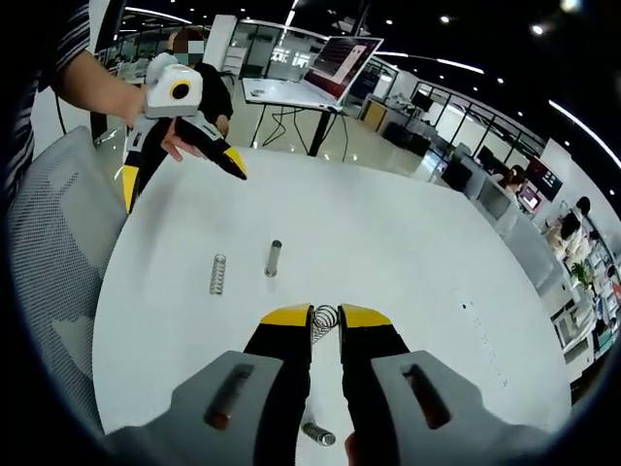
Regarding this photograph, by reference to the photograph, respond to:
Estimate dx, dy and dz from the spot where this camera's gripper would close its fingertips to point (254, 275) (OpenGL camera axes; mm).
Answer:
(-89, -6, -133)

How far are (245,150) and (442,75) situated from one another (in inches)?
240.22

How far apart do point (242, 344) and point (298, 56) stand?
17.607ft

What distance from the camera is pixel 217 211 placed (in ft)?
1.064

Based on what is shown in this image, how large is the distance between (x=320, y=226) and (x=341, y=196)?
0.483 feet

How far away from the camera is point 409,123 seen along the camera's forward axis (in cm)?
413.1

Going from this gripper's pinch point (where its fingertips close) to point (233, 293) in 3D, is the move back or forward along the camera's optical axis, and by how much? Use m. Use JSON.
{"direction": "forward", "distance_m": 0.102}

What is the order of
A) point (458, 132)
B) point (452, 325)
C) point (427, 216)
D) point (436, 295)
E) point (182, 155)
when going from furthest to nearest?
point (458, 132), point (427, 216), point (182, 155), point (436, 295), point (452, 325)

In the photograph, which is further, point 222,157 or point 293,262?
point 293,262

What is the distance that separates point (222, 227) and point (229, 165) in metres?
0.108

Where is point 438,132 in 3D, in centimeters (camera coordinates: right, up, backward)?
(318.3, 244.9, -441.5)

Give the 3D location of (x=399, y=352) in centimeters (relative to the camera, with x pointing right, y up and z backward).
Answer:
(3.1, -4.9, -6.2)

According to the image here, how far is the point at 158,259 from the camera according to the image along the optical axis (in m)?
0.213

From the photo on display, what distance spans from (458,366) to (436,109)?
6.047 meters

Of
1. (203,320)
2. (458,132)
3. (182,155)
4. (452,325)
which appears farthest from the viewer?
(458,132)

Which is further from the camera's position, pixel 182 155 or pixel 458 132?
pixel 458 132

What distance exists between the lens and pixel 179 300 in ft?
0.619

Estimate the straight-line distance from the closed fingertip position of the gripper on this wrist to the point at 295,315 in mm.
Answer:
38

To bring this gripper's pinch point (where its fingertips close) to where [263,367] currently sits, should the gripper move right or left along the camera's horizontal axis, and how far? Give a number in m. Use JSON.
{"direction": "left", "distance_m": 0.022}

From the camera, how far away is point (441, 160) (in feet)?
13.620

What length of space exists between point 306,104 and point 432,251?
522 millimetres

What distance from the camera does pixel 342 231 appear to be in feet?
1.299

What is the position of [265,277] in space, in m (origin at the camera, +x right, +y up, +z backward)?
(-0.071, -0.071, -0.263)

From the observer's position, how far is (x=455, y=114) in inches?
154.65

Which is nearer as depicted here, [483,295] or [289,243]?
[289,243]

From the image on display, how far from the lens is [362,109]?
14.829ft

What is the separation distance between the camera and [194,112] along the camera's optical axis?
208 millimetres
